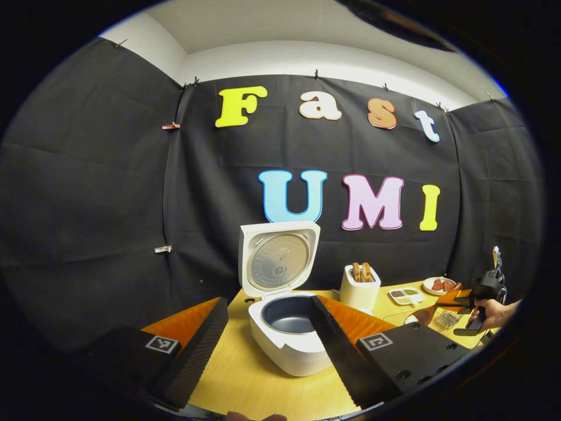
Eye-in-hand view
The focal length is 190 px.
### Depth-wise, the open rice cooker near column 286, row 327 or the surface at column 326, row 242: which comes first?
the open rice cooker near column 286, row 327

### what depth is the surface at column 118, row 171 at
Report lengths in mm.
530 mm

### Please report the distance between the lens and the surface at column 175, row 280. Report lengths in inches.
32.6 in

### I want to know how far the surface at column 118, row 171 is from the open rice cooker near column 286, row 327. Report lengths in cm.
89.1 cm

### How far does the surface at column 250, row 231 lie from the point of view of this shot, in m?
0.424 m

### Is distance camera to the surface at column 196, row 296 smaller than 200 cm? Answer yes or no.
yes

